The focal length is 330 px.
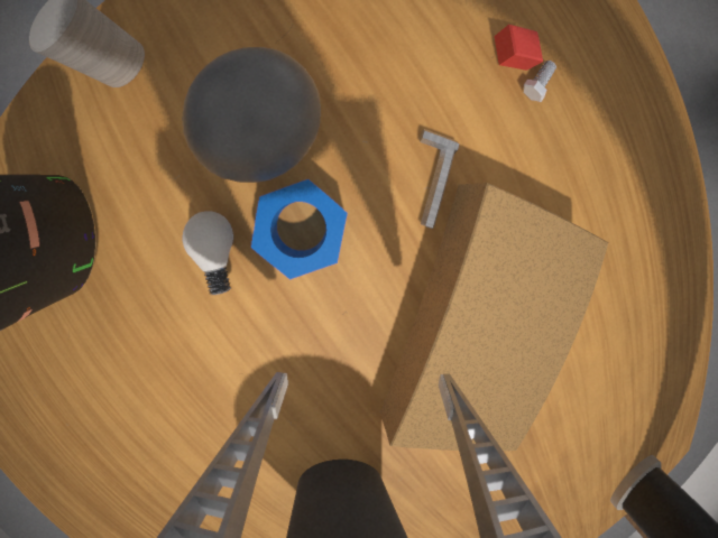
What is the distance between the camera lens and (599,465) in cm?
24.2

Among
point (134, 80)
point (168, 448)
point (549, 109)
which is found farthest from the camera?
point (168, 448)

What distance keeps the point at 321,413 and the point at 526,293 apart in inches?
5.23

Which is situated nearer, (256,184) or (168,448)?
(256,184)

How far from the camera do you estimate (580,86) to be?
6.13 inches

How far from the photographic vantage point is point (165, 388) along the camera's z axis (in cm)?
16.7

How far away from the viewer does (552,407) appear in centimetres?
20.6

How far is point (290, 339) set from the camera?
6.65 inches

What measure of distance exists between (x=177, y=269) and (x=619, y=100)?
12.14 inches

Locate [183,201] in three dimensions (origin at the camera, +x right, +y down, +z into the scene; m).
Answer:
(-0.089, -0.034, 0.147)

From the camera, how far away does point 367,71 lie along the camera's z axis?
14.4 cm

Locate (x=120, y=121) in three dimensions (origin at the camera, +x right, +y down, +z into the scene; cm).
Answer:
(-13.0, -8.1, 13.2)

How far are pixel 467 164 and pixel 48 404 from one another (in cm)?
34.5

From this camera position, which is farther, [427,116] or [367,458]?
[367,458]

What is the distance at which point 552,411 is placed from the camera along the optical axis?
0.207 m

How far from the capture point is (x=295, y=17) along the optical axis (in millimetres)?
133

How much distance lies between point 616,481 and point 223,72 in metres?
0.535
